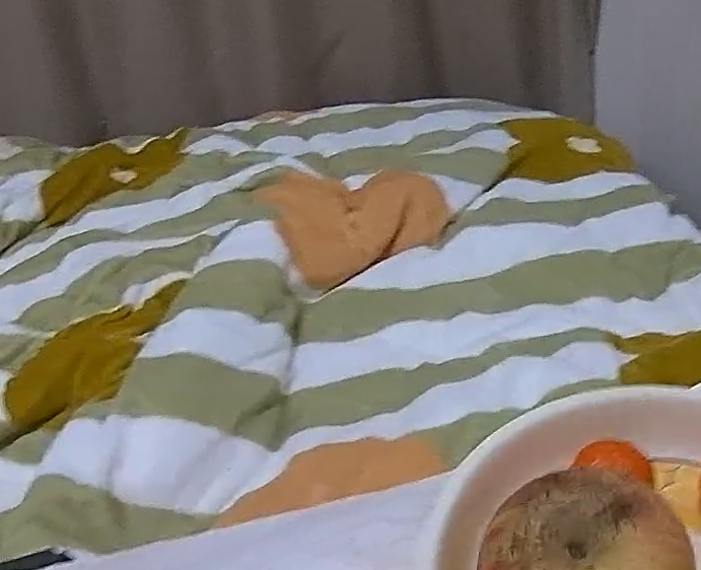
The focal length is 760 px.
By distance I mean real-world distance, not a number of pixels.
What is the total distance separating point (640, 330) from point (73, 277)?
618 mm

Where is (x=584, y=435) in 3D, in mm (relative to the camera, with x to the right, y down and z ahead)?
(98, 61, 301)

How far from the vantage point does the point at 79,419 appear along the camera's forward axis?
1.935 ft

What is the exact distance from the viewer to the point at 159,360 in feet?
2.050

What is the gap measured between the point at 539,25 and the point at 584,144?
40.1 centimetres

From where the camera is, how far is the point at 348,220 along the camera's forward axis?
33.48 inches

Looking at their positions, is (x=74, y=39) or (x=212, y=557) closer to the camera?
(x=212, y=557)

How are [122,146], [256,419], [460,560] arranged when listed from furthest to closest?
[122,146]
[256,419]
[460,560]

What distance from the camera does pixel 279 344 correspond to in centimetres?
69.9

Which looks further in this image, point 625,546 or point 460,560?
point 460,560

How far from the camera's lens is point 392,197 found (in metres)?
0.886

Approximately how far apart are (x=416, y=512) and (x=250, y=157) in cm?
79.1

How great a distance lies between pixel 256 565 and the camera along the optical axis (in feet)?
0.951

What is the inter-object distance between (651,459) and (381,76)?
1179mm

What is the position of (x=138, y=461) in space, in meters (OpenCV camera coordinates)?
(-0.160, 0.128, 0.542)

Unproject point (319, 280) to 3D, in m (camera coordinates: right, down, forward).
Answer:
(-0.033, -0.005, 0.791)

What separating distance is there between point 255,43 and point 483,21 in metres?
0.421

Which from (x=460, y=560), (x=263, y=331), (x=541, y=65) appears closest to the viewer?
(x=460, y=560)

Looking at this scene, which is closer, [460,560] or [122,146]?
[460,560]

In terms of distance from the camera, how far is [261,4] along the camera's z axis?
49.22 inches

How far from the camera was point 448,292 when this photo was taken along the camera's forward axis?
0.776 meters

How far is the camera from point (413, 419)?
0.580 meters

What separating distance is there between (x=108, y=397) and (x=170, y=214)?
0.372m
